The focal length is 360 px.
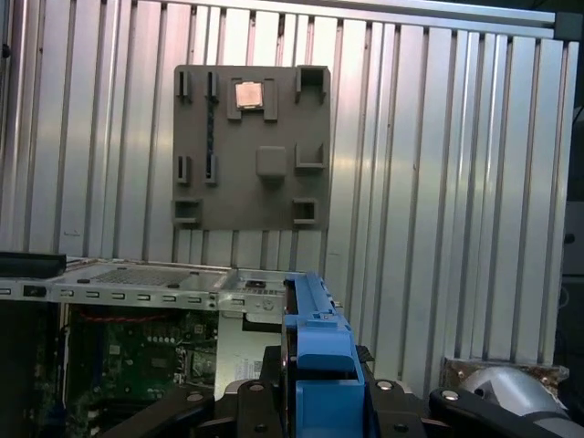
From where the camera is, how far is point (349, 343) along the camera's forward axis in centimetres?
12.5

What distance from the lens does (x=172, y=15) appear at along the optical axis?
483 mm

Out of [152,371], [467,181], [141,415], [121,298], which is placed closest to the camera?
[141,415]

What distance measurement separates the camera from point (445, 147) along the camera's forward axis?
499 mm

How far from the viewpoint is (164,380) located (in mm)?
468

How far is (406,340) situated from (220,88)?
16.71 inches

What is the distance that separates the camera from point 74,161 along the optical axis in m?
0.481

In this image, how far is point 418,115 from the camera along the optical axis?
498 mm

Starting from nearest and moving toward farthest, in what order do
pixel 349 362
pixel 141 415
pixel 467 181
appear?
1. pixel 141 415
2. pixel 349 362
3. pixel 467 181

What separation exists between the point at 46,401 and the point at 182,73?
1.500ft

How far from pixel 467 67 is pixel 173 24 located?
1.336ft

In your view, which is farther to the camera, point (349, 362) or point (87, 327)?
point (87, 327)

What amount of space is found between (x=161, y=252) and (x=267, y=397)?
411 millimetres

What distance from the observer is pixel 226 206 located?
0.480 meters

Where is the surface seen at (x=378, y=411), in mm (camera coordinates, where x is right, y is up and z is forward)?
(24, -52, 99)

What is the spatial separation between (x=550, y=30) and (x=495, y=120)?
14.9 cm

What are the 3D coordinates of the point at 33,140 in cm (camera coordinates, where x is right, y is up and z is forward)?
(-34.7, 11.3, 48.2)

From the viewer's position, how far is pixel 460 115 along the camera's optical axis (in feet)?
1.636

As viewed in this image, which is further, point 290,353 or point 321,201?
point 321,201

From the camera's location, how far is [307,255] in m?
0.490

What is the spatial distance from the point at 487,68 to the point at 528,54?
0.063 m

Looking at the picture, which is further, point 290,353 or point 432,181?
point 432,181

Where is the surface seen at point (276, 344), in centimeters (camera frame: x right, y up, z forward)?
(-1.3, -11.0, 33.0)
